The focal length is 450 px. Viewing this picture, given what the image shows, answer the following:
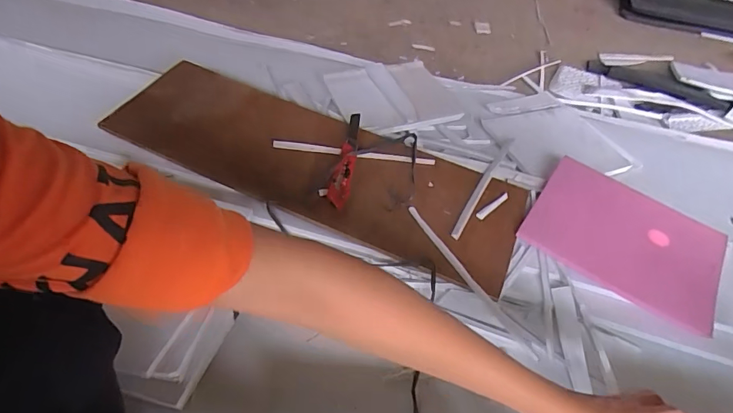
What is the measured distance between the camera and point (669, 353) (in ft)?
2.026

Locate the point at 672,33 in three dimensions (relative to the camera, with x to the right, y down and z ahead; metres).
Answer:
(0.960, -0.541, 1.435)

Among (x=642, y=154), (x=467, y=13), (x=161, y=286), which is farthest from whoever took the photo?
(x=467, y=13)

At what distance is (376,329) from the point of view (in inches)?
11.65

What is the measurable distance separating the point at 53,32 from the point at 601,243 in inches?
55.96

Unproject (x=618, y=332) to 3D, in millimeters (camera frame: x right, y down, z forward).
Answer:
(352, 176, 638)

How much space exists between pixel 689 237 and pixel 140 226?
0.784 metres

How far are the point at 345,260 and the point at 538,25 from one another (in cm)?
137.6

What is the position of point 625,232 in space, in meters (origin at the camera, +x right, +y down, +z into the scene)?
(0.400, 0.040, 0.704)

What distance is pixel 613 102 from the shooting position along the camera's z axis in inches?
44.61

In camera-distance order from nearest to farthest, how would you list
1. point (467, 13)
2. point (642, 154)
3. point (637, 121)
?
point (642, 154)
point (637, 121)
point (467, 13)

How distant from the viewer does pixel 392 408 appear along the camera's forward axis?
56.3 centimetres

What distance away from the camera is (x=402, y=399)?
22.34 inches

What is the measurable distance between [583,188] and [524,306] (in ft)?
0.802

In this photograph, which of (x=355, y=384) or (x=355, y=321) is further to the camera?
(x=355, y=384)

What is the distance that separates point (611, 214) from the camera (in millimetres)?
727

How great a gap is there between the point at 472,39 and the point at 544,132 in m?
0.570

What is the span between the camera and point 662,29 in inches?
56.28

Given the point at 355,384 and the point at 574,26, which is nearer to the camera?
the point at 355,384

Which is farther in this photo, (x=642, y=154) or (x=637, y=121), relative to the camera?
(x=637, y=121)

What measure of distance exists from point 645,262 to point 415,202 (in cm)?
34.8

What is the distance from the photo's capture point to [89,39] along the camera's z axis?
121.0cm

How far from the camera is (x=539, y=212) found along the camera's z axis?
0.706 m
